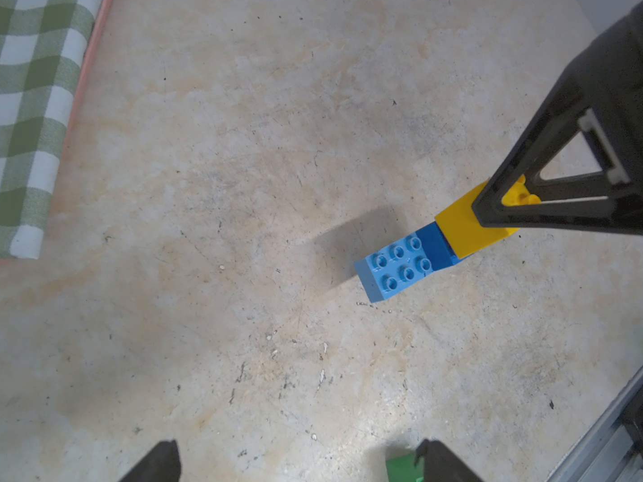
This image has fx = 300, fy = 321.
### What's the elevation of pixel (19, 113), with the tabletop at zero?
Roughly 1.8 cm

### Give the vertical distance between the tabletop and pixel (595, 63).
Roughly 18.5 cm

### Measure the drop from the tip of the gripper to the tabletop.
Roughly 13.3 cm

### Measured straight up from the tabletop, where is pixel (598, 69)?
Roughly 18.5 cm

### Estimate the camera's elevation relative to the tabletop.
Roughly 23.3 cm

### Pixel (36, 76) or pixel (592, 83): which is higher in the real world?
Pixel (592, 83)

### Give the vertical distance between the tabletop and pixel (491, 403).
Roughly 0.0 cm

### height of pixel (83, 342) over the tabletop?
Roughly 0.0 cm

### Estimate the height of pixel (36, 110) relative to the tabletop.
Roughly 2.4 cm

